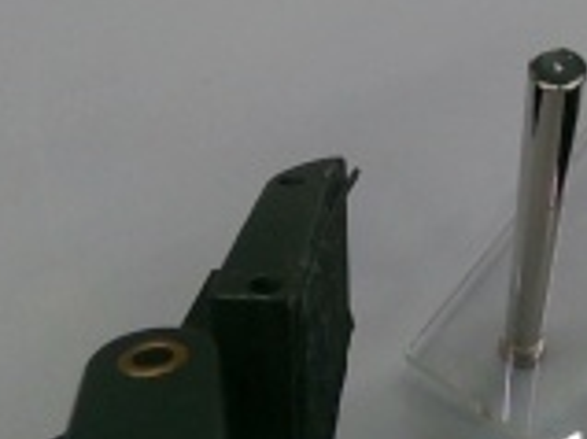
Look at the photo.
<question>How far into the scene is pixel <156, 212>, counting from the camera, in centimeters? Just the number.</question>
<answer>16.7</answer>
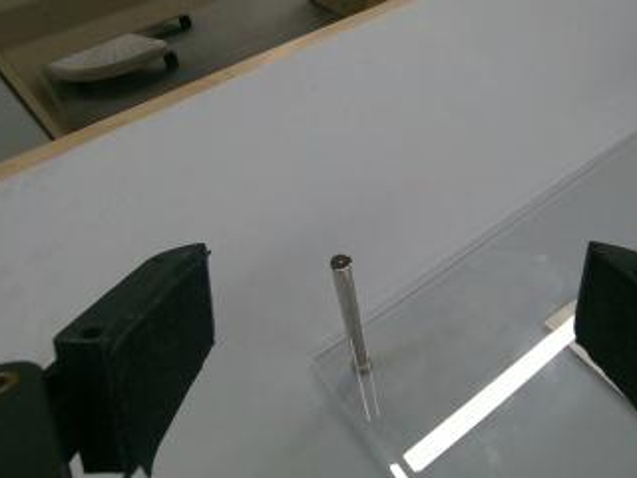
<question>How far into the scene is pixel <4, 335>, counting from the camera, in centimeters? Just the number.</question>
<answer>21.3</answer>
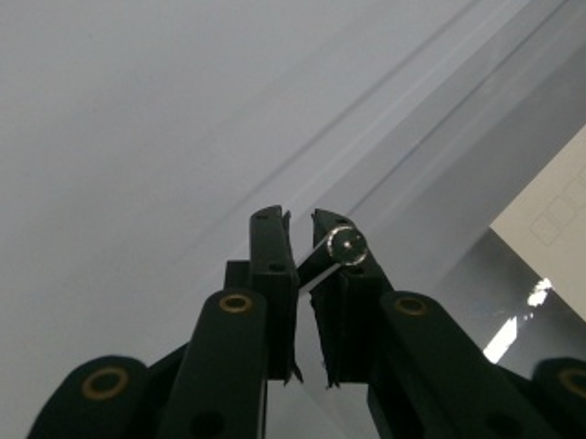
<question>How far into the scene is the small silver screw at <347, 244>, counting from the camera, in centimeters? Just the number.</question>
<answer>8.8</answer>
